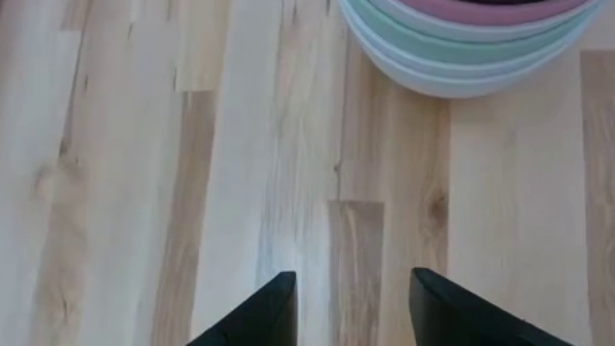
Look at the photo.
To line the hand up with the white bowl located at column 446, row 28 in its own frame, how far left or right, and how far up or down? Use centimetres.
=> right: 5.1 centimetres; up: 6.7 centimetres
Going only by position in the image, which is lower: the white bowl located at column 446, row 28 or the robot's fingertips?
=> the robot's fingertips
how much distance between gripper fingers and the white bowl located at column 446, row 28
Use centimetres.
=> 14.4 centimetres
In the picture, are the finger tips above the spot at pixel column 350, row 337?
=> yes
